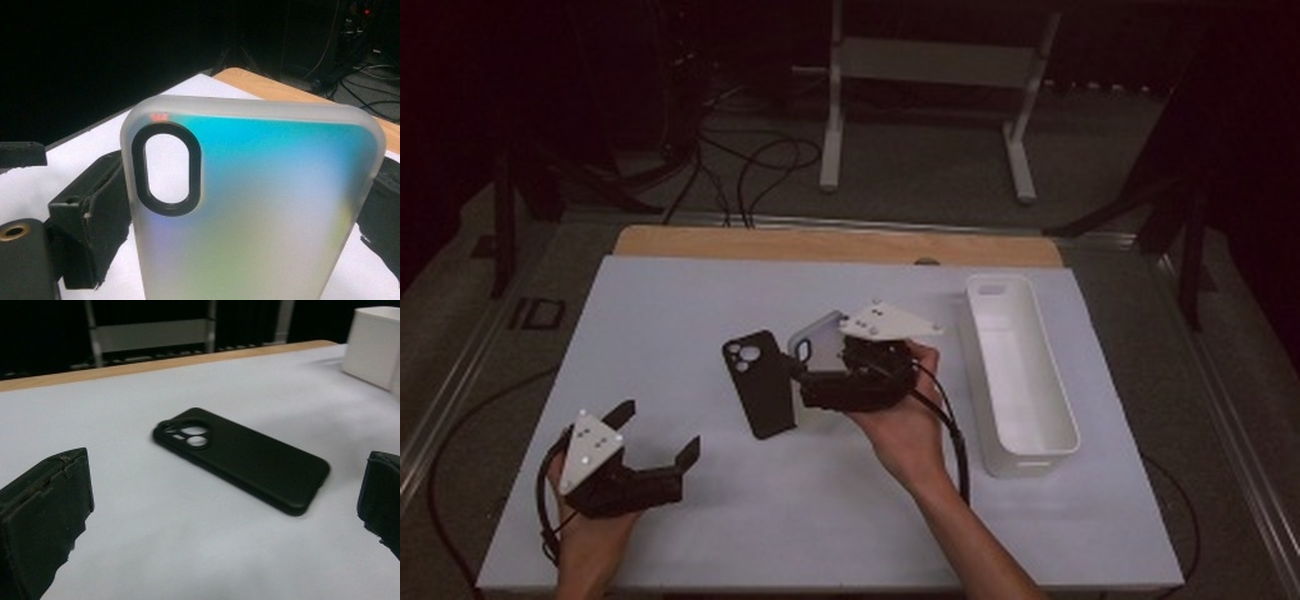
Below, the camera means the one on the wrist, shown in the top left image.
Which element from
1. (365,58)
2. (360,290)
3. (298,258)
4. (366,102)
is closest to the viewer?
(298,258)

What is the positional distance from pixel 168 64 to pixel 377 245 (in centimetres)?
135.6

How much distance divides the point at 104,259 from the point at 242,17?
1.538 metres

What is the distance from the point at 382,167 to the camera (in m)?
0.075

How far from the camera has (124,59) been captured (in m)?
1.153

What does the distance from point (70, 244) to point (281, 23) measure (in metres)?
1.486

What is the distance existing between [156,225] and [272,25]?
4.887 ft

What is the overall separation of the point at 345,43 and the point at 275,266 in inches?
70.78

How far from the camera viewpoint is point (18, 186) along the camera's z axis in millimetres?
375

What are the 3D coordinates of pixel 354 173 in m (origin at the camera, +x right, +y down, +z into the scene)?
(0.041, 0.006, 0.071)

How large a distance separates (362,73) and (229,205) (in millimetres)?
2042

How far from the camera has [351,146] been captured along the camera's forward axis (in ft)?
0.221

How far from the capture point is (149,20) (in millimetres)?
1170

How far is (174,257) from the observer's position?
88 millimetres

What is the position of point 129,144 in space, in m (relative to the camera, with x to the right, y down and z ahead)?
(-0.018, -0.001, 0.071)

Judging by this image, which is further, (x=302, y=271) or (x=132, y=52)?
(x=132, y=52)

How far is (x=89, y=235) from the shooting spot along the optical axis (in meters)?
0.067

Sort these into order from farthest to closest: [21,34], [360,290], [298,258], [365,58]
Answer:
[365,58], [21,34], [360,290], [298,258]

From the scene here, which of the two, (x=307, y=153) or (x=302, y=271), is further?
(x=302, y=271)

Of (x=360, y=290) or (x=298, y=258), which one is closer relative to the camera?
(x=298, y=258)

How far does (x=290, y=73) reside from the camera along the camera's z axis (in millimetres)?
1599

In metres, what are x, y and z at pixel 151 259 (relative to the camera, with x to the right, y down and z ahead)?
(-0.015, 0.035, 0.089)

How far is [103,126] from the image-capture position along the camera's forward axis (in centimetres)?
46.0
